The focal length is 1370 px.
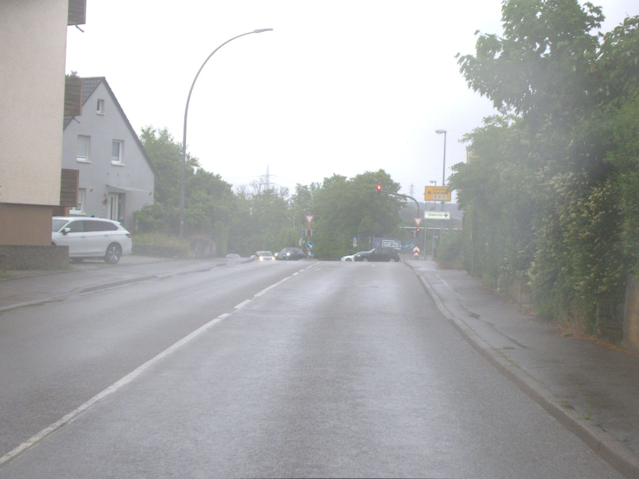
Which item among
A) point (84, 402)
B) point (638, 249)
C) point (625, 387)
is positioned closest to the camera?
point (84, 402)

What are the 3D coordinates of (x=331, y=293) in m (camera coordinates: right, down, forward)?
(0.26, 1.17, 29.83)

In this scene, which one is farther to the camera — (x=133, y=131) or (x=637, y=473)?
(x=133, y=131)

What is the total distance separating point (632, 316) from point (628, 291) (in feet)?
1.05

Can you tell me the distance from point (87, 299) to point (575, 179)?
11833 millimetres

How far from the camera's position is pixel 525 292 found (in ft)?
89.1

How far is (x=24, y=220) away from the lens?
38260mm

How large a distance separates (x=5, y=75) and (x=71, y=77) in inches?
94.8

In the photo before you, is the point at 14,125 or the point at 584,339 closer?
the point at 584,339

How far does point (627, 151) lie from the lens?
56.1 feet

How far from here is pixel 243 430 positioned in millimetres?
10073

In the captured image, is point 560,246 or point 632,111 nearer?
point 632,111

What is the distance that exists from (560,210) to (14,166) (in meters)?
19.9

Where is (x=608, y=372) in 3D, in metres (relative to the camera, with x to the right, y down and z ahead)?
(2.89, 1.32, 13.64)

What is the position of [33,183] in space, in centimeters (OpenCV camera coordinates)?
(-799, -155, 3832)

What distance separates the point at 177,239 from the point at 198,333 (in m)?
38.3

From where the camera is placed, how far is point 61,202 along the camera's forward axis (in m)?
39.2

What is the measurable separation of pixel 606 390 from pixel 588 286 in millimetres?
5826

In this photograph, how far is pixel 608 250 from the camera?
17.4 metres

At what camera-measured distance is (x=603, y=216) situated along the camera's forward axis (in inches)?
684

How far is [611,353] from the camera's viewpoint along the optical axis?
15465 millimetres

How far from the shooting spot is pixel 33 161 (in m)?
38.3

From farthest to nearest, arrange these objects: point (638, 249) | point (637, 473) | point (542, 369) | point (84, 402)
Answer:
1. point (638, 249)
2. point (542, 369)
3. point (84, 402)
4. point (637, 473)
